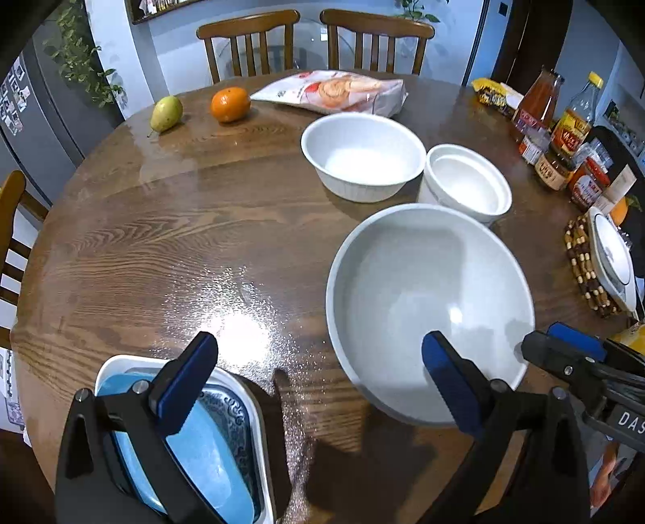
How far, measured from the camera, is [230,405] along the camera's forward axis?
13.9 centimetres

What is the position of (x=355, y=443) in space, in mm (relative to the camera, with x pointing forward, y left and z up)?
(136, -21, -121)

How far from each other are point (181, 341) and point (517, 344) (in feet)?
0.80

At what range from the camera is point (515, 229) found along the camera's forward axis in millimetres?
224

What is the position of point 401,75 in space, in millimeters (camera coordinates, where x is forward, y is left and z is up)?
(427, -177, 435)

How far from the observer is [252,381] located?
0.511ft

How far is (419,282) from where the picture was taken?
185mm

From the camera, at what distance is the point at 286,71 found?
16.15 inches

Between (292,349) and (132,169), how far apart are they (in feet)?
1.15

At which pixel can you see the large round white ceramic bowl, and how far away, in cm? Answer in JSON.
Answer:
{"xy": [429, 310], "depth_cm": 18.2}

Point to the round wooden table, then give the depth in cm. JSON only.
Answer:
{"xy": [169, 226], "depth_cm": 21.8}

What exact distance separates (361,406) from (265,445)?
0.228 feet

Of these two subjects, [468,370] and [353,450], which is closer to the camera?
[468,370]

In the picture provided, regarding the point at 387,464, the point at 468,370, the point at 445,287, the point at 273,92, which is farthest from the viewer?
the point at 273,92

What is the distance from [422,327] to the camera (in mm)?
175

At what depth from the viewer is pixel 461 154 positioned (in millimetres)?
191

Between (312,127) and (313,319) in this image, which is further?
(312,127)

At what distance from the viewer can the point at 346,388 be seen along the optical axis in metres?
0.15

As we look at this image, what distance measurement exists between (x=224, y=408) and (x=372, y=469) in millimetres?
111
